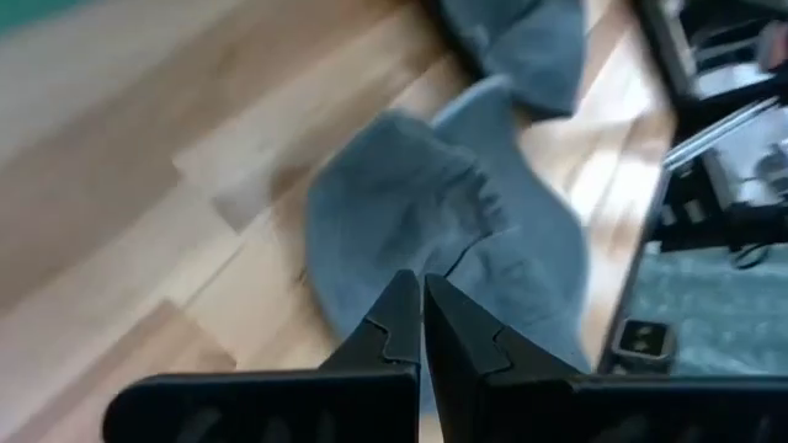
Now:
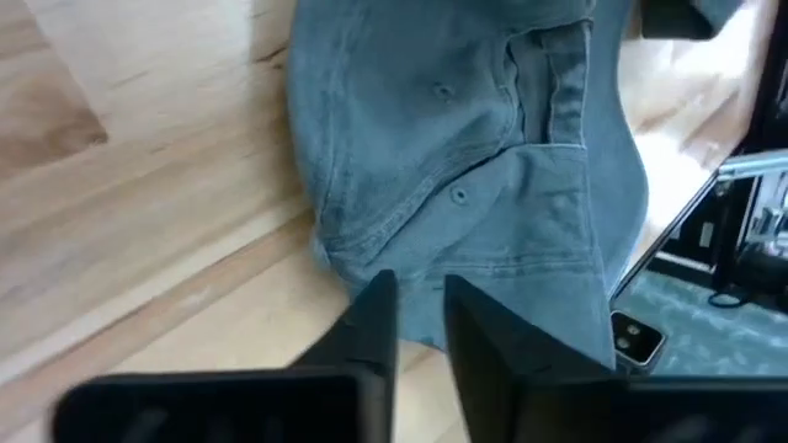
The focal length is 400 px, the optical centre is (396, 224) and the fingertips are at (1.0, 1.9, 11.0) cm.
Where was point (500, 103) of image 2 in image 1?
[444, 234]
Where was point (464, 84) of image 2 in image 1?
[416, 233]
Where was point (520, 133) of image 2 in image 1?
[470, 236]
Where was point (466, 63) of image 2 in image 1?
[412, 221]
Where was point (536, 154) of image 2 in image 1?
[486, 246]
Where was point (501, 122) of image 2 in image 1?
[449, 247]
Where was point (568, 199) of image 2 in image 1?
[521, 268]
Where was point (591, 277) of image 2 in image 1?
[555, 320]
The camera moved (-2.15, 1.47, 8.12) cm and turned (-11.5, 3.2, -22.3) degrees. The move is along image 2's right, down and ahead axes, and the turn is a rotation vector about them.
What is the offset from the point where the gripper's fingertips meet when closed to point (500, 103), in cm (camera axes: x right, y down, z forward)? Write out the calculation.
Match in image 1: (444, 234)
Lens distortion: small
With the camera's turn undone = (444, 234) rotated by (11.5, -3.2, 22.3) degrees = (430, 169)
Shift in x = 430 - 500 = -70 px
Pixels from centre = 430 - 396 = 34 px
Depth = (focal length * move right - pixels from centre * move ahead) / shift = (400 * (-2.15) - 34 * 8.12) / (-70) = (-860 - 276.08) / (-70) = -1136.08 / (-70) = 16.2 cm
Right of the camera = (x - centre x) * depth / focal length = (500 - 396) * 16.2 / 400 = 4.2 cm
Down from the camera = (y - centre y) * depth / focal length = (103 - 224) * 16.2 / 400 = -4.9 cm
From the fingertips = (right, down, depth) - fingertips = (4.2, -4.9, 16.2) - (1.0, 1.9, 11.0) = (3.2, -6.8, 5.2) cm
Is that point where the fingertips would close? no
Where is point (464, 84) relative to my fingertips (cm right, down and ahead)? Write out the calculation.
Match in image 1: (416, 233)
Lens distortion: small
With the camera's turn undone = (416, 233) rotated by (11.5, -3.2, 22.3) degrees = (405, 157)
Shift in y = 157 - 84 = 73 px
Pixels from centre = 157 - 224 = -67 px
Depth = (focal length * move down - pixels from centre * move ahead) / shift = (400 * 1.47 - (-67) * 8.12) / 73 = (588 - (-544.04)) / 73 = 1132.04 / 73 = 15.5 cm
Right of the camera = (x - centre x) * depth / focal length = (464 - 396) * 15.5 / 400 = 2.6 cm
Down from the camera = (y - centre y) * depth / focal length = (84 - 224) * 15.5 / 400 = -5.4 cm
From the fingertips = (right, down, depth) - fingertips = (2.6, -5.4, 15.5) - (1.0, 1.9, 11.0) = (1.6, -7.3, 4.5) cm
Is that point where the fingertips would close? no
